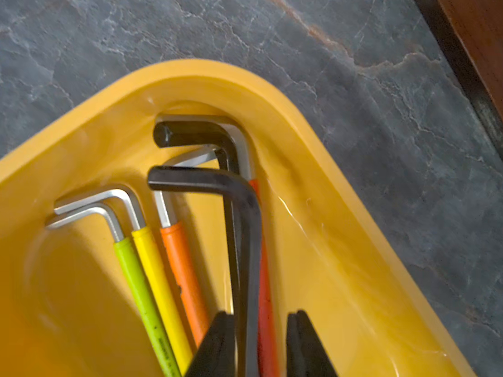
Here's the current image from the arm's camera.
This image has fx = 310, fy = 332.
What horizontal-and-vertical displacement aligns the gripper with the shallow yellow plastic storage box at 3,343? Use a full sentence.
In the plane perpendicular to the gripper's axis, the tool must move to align with the shallow yellow plastic storage box by 110 millimetres to the left and 37 millimetres down.
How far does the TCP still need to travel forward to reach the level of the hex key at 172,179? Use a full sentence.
Counting only the direction the gripper points, the hex key at 172,179 is ahead of the jaw tips by 54 millimetres.
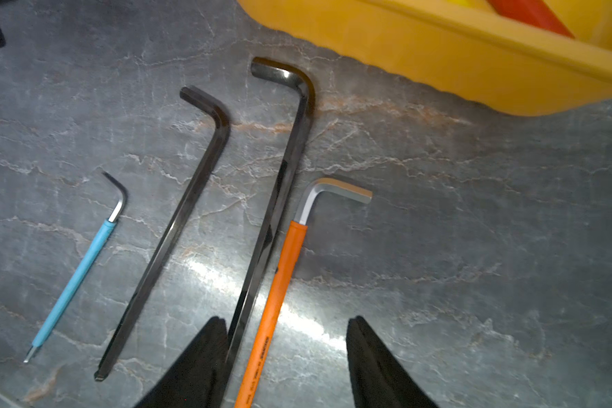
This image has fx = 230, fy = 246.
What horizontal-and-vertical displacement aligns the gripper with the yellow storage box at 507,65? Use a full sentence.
In the plane perpendicular to the gripper's axis, the tool must move to align with the yellow storage box by 93 millimetres to the right and 93 millimetres up.
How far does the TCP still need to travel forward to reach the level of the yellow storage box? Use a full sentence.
Counting only the direction the gripper points, the yellow storage box is ahead of the jaw tips by 48 millimetres.
